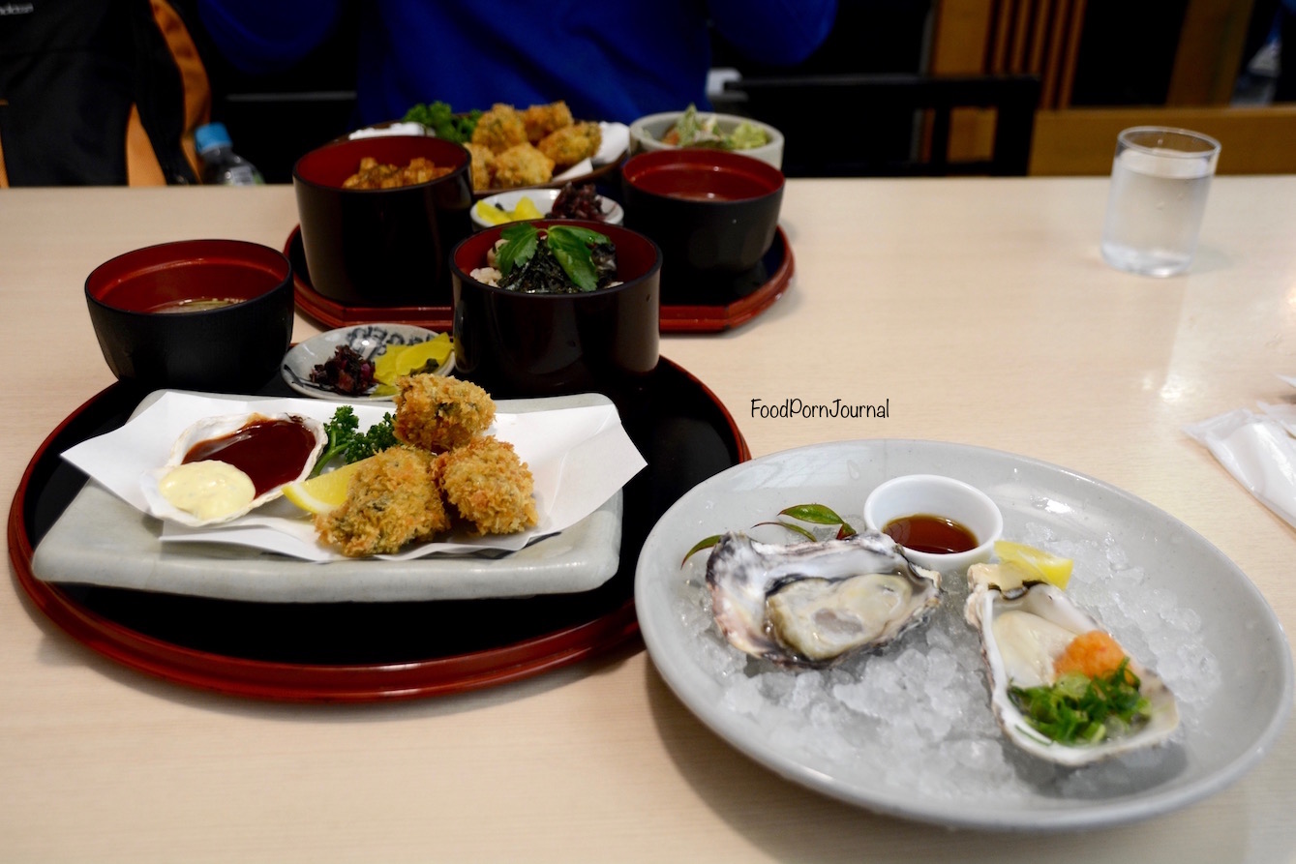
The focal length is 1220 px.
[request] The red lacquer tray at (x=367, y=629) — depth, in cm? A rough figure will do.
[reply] About 55 cm from the camera.
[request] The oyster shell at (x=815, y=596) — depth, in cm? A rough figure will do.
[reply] About 55 cm from the camera.
